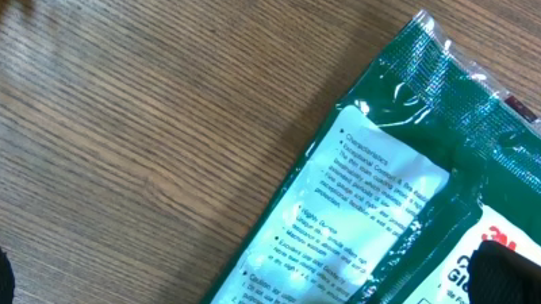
What distance is the green packet at (433, 172) from the robot's fingertips? Reply in plain English.
Answer: 11.4 cm.
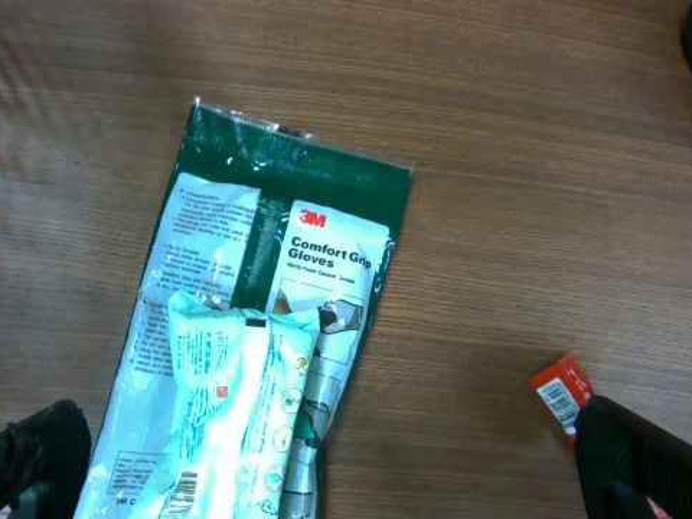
What distance is the green packet at (278, 228) from the robot's fingertips? Reply in plain English.
Answer: 18.6 cm.
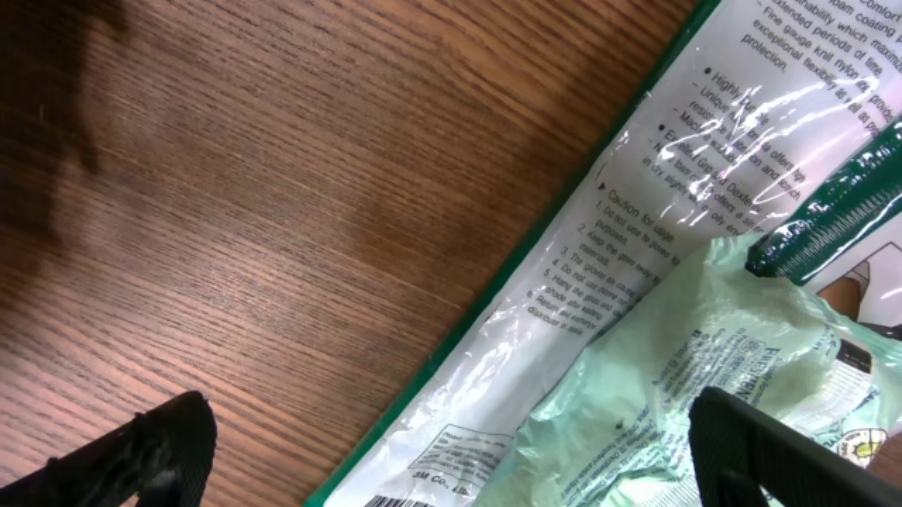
What distance is the green packet at (730, 330) from the robot's fingertips? Reply in plain English.
Answer: 6.2 cm.
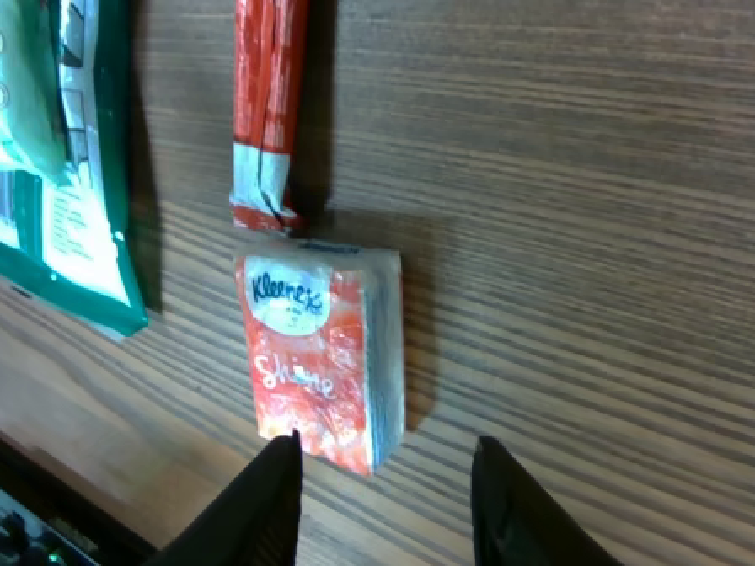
What distance is the red stick packet at (258, 155) from the robot's fingertips? Reply in plain English.
Answer: 11.5 cm.
